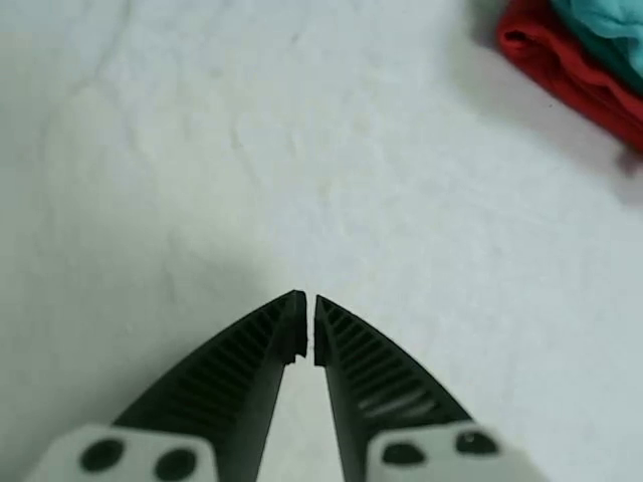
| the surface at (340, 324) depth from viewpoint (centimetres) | 12 |
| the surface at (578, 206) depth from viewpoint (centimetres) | 19 |
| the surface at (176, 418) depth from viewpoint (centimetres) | 8 |
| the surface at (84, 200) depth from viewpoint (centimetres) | 15 |
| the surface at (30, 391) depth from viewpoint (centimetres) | 13 |
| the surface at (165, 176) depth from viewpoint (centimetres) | 15 |
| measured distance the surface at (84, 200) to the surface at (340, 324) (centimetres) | 9 |
